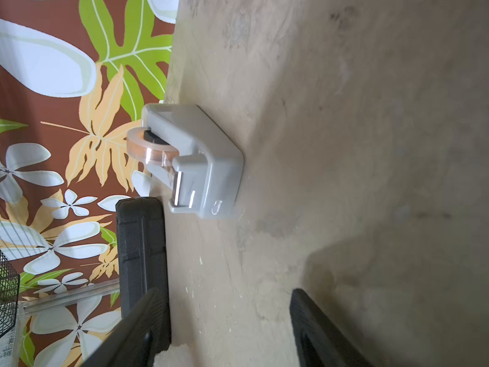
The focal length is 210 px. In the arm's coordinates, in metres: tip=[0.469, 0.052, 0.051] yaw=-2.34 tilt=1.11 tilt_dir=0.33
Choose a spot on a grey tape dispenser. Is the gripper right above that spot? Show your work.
Grey tape dispenser: pixel (196, 159)
Where the gripper would land: (286, 280)
Gap right in the picture ≈ -0.044 m
Gap up in the picture ≈ 0.063 m
Picture right, in the arm's axes = (cos(yaw), sin(yaw)) = (cos(-2.34), sin(-2.34)) = (-0.696, -0.718)
Picture up, in the arm's axes = (-sin(yaw), cos(yaw)) = (0.718, -0.696)
Move = gap right × picture right + gap up × picture up = -0.044 × (-0.696, -0.718) + 0.063 × (0.718, -0.696) = (0.076, -0.012) m
Goal = tip + move = (0.469, 0.052) + (0.076, -0.012) = (0.545, 0.040) m
Length of the move = √(0.076² + (-0.012)²) = 0.077 m
Lined up (within 0.02 m)? 0.077 ≥ 0.02, so no
